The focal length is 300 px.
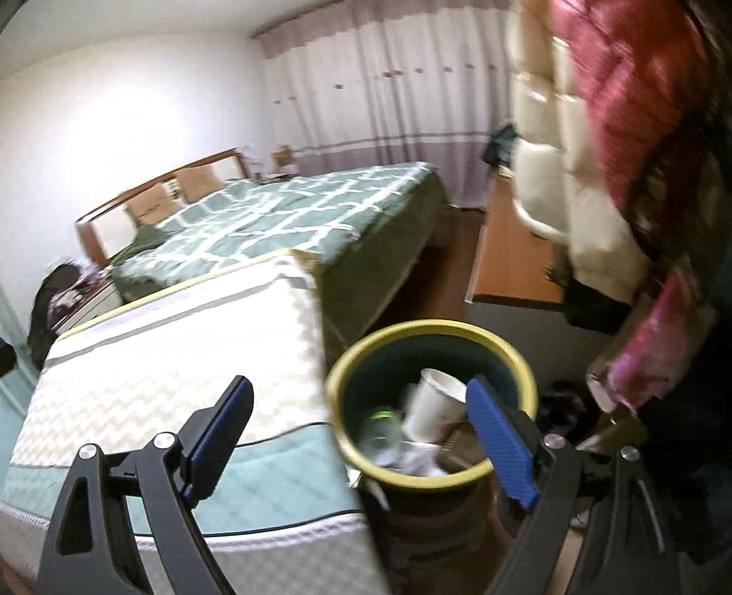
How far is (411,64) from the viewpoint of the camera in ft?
7.371

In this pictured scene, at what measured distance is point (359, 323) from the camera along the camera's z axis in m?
1.125

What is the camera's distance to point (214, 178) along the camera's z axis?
248.7 centimetres

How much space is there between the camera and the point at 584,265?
0.879 feet

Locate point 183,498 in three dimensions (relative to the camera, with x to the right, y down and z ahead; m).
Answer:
(-0.044, 0.049, 0.051)

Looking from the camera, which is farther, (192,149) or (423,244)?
(192,149)

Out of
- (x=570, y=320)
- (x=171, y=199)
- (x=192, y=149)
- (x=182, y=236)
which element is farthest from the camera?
(x=192, y=149)

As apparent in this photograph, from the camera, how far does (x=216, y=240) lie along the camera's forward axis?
1.366m

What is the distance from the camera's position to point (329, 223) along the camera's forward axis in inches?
47.70

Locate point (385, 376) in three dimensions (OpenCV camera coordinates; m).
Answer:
(0.027, 0.112, 0.412)

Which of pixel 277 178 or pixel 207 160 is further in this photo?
pixel 277 178

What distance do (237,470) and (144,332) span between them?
368mm

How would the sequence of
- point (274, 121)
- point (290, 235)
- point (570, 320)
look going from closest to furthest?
point (570, 320) < point (290, 235) < point (274, 121)

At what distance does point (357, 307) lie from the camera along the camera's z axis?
1.117 meters

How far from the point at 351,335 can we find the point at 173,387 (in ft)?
2.626

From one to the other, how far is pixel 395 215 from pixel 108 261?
7.415ft

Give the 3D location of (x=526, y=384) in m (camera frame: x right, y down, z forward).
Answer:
(0.178, 0.095, 0.286)

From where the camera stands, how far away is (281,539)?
0.156 meters

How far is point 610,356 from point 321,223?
1149 mm

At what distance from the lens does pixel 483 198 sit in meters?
2.688

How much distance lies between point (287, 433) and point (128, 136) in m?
2.984

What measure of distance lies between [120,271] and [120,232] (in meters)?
0.605

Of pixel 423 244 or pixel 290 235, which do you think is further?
pixel 423 244
